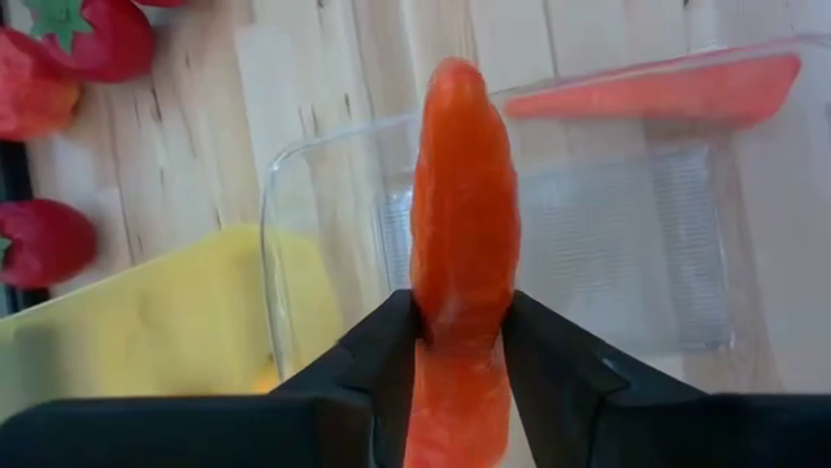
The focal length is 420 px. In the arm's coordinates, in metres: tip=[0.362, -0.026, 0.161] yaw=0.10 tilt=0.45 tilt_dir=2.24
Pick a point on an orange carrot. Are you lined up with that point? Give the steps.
Orange carrot: pixel (464, 220)
Going straight down, the gripper lands at: (458, 311)
Error right in the image: about 0.005 m
Error up in the image: about 0.023 m
Image right, in the arm's axes = (cos(yaw), sin(yaw)) = (cos(0.10), sin(0.10)) = (0.995, 0.100)
Image up, in the arm's axes = (-sin(yaw), cos(yaw)) = (-0.100, 0.995)
Move = error right * image right + error up * image up = 0.005 * (0.995, 0.100) + 0.023 * (-0.100, 0.995) = (0.003, 0.023) m
Target = tip + move = (0.362, -0.026) + (0.003, 0.023) = (0.365, -0.003) m
Distance to move = sqrt(0.003^2 + 0.023^2) = 0.023 m
Lined up (within 0.02 m)? 0.023 >= 0.02, so no
